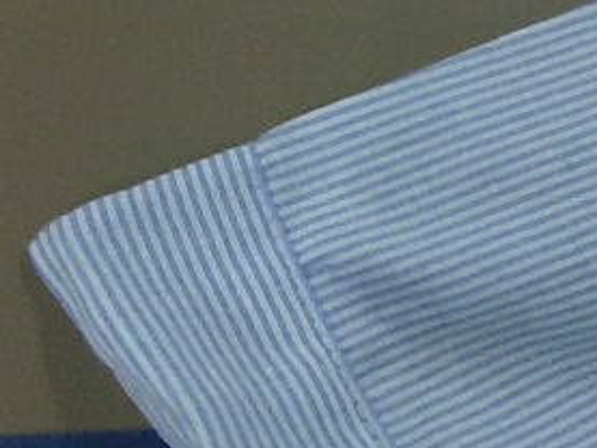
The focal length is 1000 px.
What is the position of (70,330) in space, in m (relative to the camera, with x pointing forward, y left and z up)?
(0.184, 0.040, -0.019)

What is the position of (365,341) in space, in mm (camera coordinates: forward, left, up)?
(183, -12, -21)

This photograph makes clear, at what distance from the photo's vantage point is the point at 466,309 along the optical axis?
0.186 meters

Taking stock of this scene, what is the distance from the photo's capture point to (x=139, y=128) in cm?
18.8

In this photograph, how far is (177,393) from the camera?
0.588ft

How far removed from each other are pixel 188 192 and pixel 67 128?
0.025 metres

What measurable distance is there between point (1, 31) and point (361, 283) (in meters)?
0.080

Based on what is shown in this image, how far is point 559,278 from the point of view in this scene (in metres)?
0.189

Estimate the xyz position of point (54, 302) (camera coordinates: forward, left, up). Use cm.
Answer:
(18.4, 4.3, -1.4)

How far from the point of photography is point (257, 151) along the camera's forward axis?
186 millimetres

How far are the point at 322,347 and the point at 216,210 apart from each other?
31mm

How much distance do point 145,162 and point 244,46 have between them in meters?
0.029

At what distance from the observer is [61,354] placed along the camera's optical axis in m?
0.183

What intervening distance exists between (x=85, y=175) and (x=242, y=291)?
36 millimetres

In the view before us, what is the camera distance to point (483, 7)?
0.198 meters

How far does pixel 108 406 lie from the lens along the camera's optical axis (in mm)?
183

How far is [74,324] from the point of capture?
7.23 inches
